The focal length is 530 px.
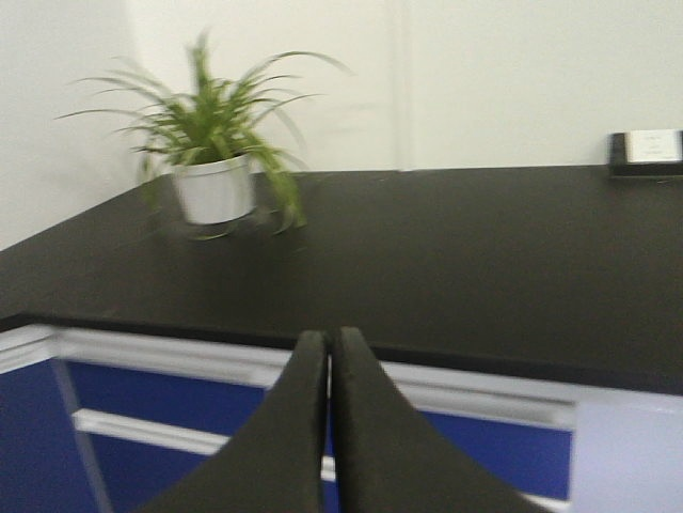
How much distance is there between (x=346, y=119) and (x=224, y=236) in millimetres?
483

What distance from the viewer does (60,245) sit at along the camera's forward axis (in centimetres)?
111.2

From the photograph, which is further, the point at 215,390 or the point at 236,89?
the point at 236,89

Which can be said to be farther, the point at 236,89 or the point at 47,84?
the point at 47,84

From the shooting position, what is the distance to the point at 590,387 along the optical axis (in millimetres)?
518

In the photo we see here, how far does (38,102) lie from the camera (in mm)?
1161

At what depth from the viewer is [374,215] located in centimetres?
92.4

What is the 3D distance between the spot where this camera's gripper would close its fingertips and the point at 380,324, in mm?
503

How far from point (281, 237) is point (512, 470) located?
21.02 inches

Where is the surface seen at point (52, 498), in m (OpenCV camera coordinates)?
(-0.534, 0.518, 1.025)

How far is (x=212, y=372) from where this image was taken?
780mm

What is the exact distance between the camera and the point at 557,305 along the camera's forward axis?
612 mm

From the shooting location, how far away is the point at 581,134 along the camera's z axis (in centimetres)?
102.5

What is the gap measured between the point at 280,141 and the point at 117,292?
0.672 metres

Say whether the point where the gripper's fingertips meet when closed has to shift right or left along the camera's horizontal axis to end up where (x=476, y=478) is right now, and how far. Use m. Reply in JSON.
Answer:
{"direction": "right", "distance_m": 0.018}

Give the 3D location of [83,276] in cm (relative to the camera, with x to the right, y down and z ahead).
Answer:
(-43.4, 7.9, 94.1)

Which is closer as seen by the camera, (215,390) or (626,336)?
(626,336)

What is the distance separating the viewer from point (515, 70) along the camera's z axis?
114.0 centimetres

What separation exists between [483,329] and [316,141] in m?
0.878

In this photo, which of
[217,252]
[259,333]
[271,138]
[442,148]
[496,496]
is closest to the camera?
[496,496]

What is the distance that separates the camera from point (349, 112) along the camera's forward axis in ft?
4.284

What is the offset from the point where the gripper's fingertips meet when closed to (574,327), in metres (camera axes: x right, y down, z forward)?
(0.266, 0.073, 0.449)

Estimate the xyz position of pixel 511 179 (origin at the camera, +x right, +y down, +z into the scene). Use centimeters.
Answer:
(35.5, -10.2, 101.7)

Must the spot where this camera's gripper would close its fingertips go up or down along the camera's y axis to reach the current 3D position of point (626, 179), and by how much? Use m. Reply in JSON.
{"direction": "up", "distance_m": 0.124}

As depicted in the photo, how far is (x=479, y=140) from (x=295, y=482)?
109.1 cm

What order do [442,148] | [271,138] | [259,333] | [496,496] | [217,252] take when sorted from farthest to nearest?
[271,138] → [442,148] → [217,252] → [259,333] → [496,496]

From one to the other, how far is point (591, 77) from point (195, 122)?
2.489 ft
